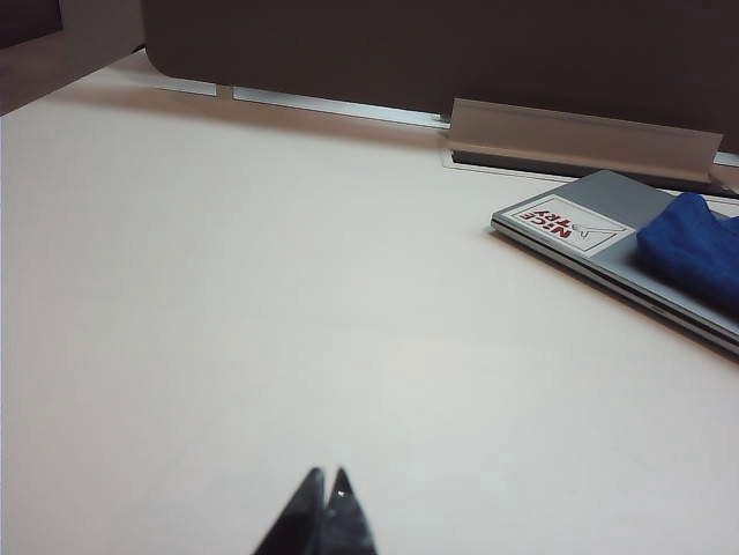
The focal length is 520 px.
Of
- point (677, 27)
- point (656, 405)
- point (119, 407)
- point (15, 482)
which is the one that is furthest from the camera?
point (677, 27)

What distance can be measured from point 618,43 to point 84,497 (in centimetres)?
72.6

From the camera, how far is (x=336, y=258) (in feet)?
1.40

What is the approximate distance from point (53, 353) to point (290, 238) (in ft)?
0.64

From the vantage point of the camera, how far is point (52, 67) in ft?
6.85

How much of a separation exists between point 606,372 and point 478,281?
11.9cm

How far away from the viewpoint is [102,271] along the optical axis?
1.221 feet

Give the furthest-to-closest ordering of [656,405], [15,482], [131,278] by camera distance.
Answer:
1. [131,278]
2. [656,405]
3. [15,482]

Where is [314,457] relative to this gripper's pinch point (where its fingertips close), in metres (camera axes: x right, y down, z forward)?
(-0.023, 0.052, 0.169)

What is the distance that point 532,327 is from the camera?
0.38 m

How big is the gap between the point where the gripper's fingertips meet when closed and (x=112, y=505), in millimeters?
183

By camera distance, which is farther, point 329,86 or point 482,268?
point 329,86

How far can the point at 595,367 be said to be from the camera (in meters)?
0.35

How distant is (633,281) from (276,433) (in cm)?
30.1

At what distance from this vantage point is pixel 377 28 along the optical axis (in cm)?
67.7

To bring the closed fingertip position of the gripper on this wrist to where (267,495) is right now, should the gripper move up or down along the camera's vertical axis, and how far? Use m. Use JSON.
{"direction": "down", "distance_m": 0.062}

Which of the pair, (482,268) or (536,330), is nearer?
(536,330)

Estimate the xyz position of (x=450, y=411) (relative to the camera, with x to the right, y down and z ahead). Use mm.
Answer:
(41, 76, 301)

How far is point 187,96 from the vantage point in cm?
73.9

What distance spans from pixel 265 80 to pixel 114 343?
520mm

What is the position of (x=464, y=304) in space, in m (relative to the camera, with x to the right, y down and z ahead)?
(0.064, 0.019, 0.392)

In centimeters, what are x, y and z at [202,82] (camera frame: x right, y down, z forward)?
(-25.2, -27.9, 75.0)

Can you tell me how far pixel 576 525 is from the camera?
250 millimetres

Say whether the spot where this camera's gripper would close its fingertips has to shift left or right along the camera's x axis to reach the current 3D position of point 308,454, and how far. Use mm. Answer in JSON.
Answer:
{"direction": "left", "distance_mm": 26}

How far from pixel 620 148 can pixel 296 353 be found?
0.59m

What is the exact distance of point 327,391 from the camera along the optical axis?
0.990ft

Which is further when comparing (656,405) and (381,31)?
(381,31)
